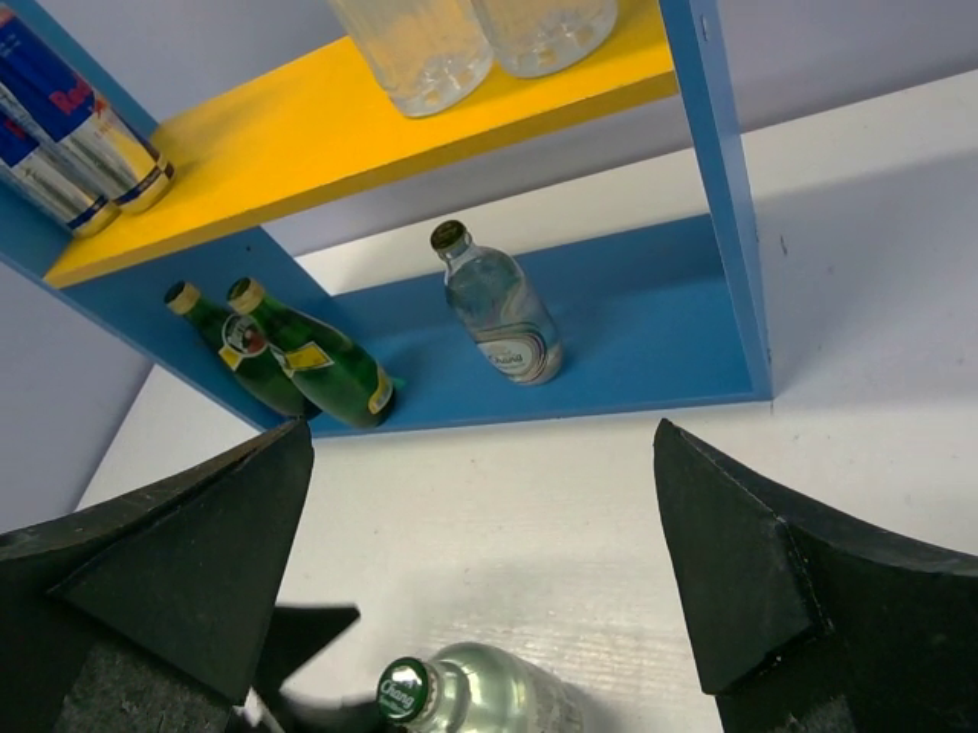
how far forward along the tool axis is the dark green bottle at pixel (333, 373) relative to the finger tips
(in cm) Format: JSON -> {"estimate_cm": 24.7}
Which way must you shift to be aligned with the dark green bottle at pixel (333, 373): left or right? Format: JSON -> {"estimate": "left"}
